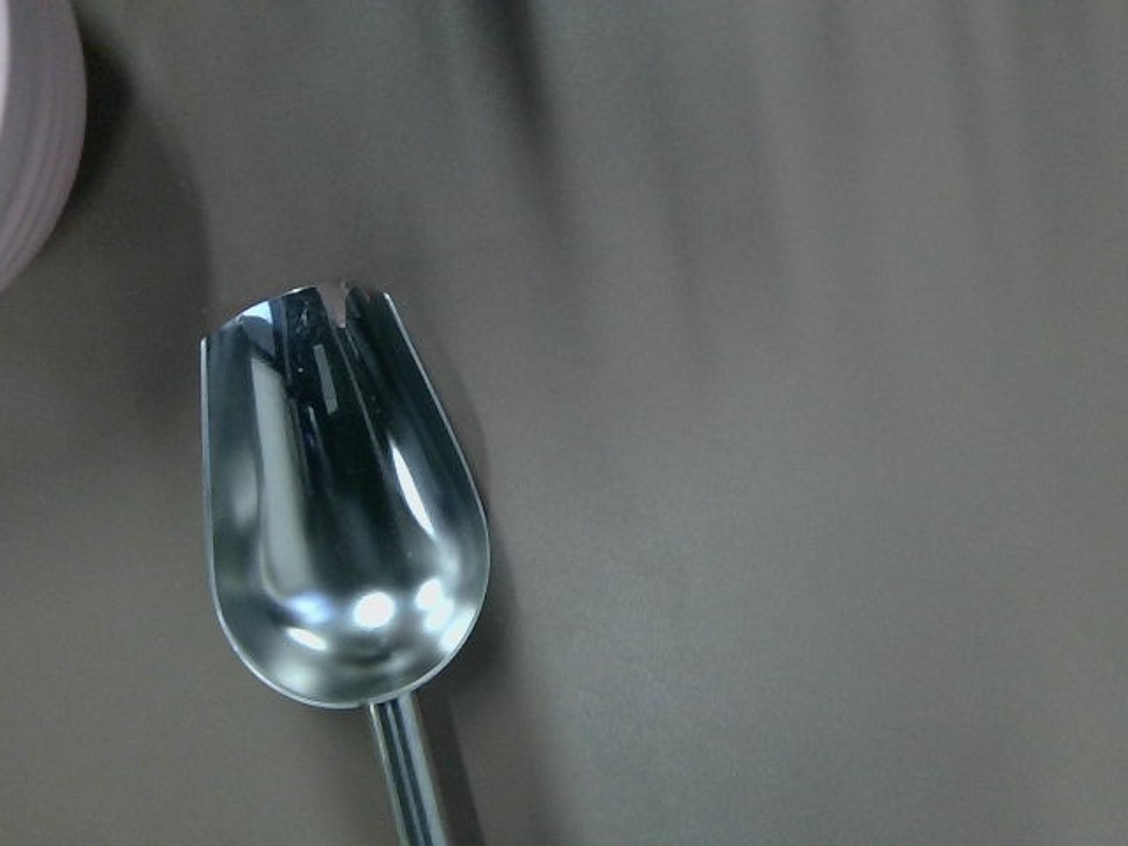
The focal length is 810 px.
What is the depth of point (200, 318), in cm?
30.9
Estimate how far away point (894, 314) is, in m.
0.30
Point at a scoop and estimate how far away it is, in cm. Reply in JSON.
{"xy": [349, 547], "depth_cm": 29.0}
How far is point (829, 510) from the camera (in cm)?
31.2
